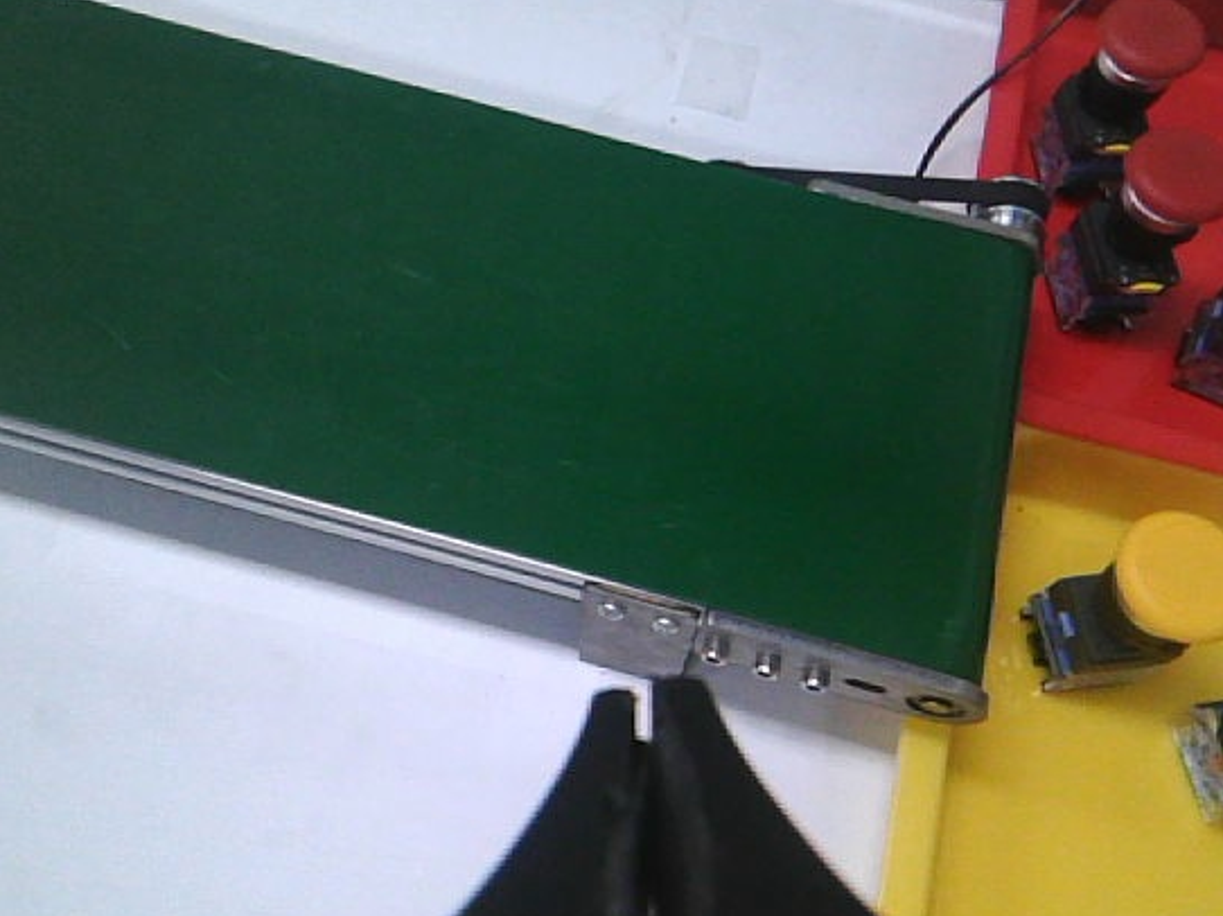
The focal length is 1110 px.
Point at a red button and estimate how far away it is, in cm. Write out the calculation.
Position in the image: (1151, 37)
Edges: (1102, 37), (1203, 37)
Apparent span = 1203 − 1102 = 101 px
Real span ≈ 3.5 cm
Distance from the camera = focal length × real span ÷ apparent span = 1110 × 3.5 ÷ 101 = 38.5 cm
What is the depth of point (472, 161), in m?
0.36
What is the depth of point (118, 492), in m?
0.37
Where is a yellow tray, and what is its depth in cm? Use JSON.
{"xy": [1086, 901], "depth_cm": 34.2}
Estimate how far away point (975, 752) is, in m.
0.36
